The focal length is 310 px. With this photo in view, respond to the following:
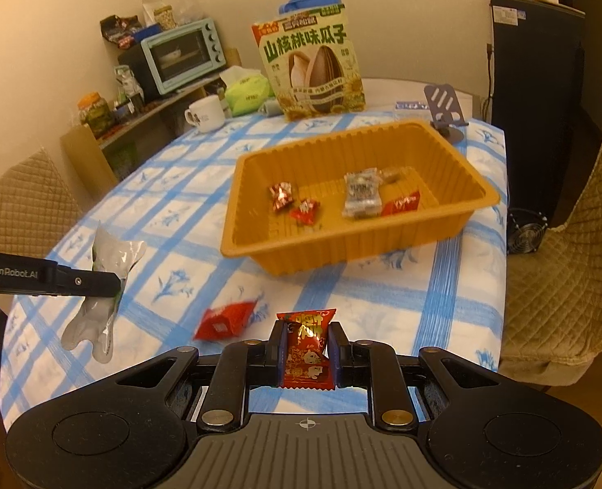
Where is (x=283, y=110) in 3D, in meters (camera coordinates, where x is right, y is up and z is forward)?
(-0.042, 0.310, 0.665)

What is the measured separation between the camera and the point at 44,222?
0.92 metres

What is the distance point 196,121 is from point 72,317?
0.59 metres

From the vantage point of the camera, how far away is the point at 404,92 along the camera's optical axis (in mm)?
713

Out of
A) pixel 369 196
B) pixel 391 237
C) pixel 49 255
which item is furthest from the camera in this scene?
pixel 49 255

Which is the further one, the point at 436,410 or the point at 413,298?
the point at 413,298

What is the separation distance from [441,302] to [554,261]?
63.4 centimetres

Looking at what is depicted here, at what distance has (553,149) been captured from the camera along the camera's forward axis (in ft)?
2.23

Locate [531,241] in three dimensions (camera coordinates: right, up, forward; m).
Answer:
(0.582, 0.014, 0.616)

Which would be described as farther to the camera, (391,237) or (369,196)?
(369,196)

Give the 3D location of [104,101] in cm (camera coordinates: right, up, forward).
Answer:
(-90.5, 66.6, 108.2)

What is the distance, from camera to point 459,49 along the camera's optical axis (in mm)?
893

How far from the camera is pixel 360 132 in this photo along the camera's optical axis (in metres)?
0.41

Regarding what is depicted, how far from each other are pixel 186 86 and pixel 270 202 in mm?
1219

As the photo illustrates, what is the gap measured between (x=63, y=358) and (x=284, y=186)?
1.322ft

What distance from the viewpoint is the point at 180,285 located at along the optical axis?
1.167 feet

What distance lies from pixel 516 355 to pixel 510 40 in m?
0.83

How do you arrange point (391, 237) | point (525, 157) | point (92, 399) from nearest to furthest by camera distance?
point (92, 399) < point (391, 237) < point (525, 157)

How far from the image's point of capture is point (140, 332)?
314 mm

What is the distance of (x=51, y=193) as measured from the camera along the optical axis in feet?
3.06

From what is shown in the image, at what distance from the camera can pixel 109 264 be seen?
19.5 centimetres

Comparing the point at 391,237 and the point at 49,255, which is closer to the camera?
the point at 391,237

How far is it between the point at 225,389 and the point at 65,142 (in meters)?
1.52
